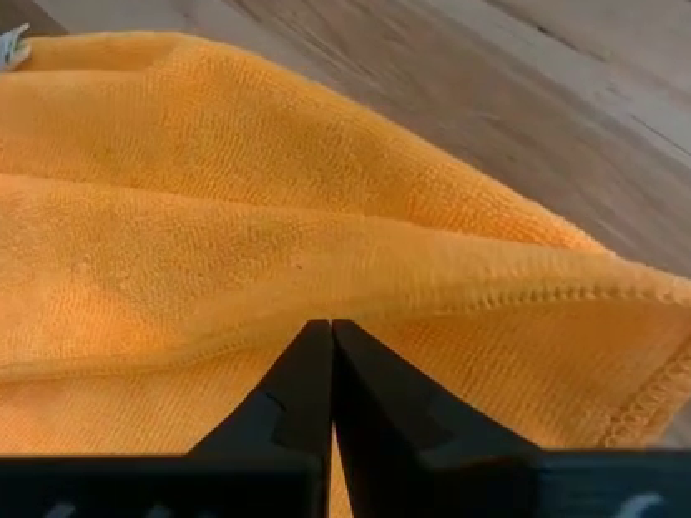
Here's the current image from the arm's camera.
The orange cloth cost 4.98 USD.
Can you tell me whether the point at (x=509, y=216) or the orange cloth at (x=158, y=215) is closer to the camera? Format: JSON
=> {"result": "point at (x=509, y=216)"}
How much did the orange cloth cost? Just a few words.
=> 4.98 USD
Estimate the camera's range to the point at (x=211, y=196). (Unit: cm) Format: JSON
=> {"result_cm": 17.3}
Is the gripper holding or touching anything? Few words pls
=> Can't tell, possibly touching the orange cloth
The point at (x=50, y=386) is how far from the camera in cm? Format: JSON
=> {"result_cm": 17.7}
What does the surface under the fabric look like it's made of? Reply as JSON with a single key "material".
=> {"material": "wood"}
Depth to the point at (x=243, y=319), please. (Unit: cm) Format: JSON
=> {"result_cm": 15.6}
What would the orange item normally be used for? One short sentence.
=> It's normally used for wiping or drying things.
